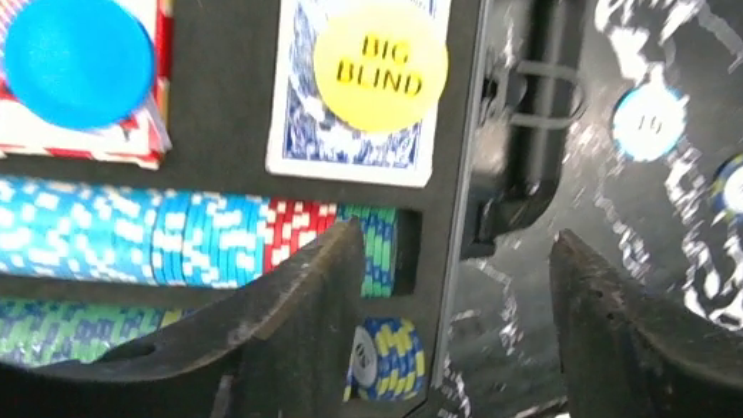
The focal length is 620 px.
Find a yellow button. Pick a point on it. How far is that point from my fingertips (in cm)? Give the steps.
Where the fingertips would meet: pixel (452, 233), depth ≈ 14.9 cm
Yellow button: pixel (378, 47), depth ≈ 23.1 cm
Forward = object depth - fingertip depth = 23.1 - 14.9 = 8.2 cm
Right of the fingertips ≈ -2.9 cm
Down from the fingertips ≈ -6.0 cm
Distance = √(forward² + right² + down²) = √(8.2² + (-2.9)² + (-6.0)²) = 10.6 cm
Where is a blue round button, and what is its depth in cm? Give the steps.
Pixel: (76, 43)
Edges: (3, 59), (154, 59)
Span in the image = 154 - 3 = 151 px
True span ≈ 4.9 cm
Distance = focal length × true span / span in the image = 620 × 4.9 / 151 = 20.1 cm
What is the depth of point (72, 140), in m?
0.232
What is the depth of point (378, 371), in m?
0.270
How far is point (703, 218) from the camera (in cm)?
35.2
